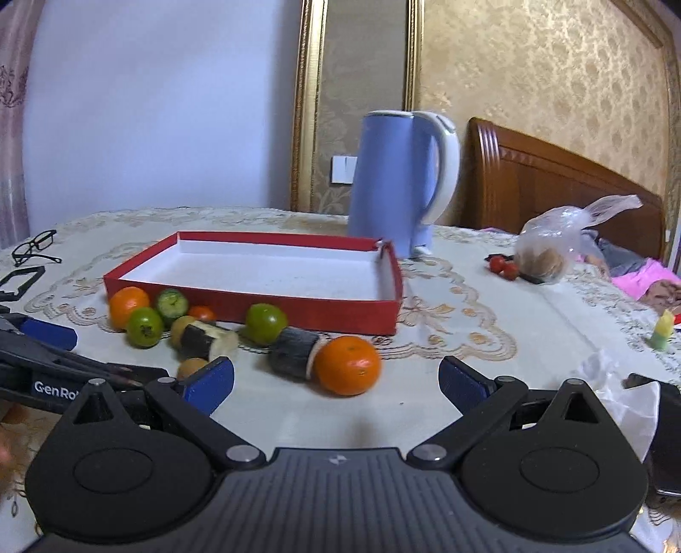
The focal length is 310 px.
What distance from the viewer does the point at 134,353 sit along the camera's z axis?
21.1 centimetres

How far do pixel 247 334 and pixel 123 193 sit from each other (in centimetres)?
97.2

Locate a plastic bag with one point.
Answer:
(549,251)

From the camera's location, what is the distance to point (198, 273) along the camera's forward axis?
0.359 metres

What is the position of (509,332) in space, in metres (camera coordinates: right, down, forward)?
(0.169, 0.048, 0.276)

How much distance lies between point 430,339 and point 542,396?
0.609 feet

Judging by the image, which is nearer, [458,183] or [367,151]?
[367,151]

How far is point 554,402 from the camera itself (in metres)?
0.066

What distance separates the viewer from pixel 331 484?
4.8cm

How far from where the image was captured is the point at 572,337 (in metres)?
0.265

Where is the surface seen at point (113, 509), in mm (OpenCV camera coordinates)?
(-37, 38, 33)

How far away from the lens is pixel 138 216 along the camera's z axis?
2.067 ft

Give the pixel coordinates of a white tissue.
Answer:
(617, 396)

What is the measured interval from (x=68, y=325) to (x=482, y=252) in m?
0.599

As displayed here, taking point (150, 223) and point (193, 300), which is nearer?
point (193, 300)

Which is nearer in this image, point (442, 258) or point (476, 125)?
point (442, 258)

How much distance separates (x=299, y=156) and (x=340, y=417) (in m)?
0.804

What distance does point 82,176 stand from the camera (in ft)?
2.727

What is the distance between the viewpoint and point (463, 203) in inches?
40.10
